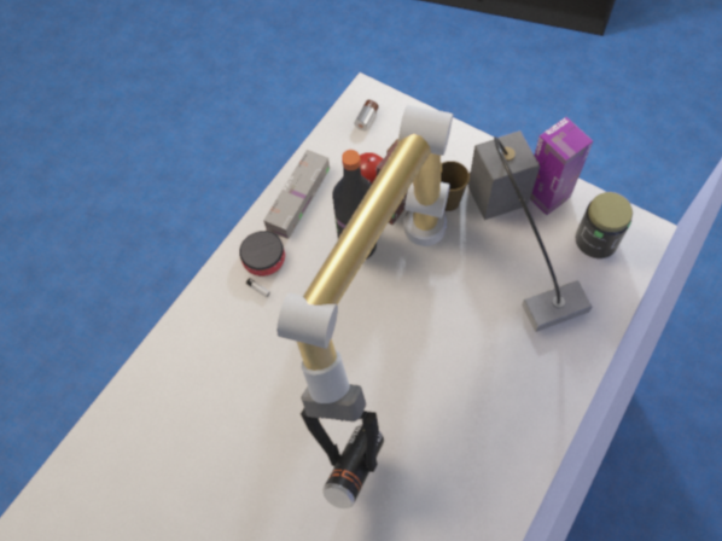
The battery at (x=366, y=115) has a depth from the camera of 1.60 metres.
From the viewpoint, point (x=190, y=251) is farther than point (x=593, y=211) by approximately 0.87 metres.
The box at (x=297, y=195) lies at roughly 1.51 metres from the camera.
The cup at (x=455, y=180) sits 1.51 metres from the camera.
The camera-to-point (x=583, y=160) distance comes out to 1.40 metres.
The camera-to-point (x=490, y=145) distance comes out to 1.42 metres.
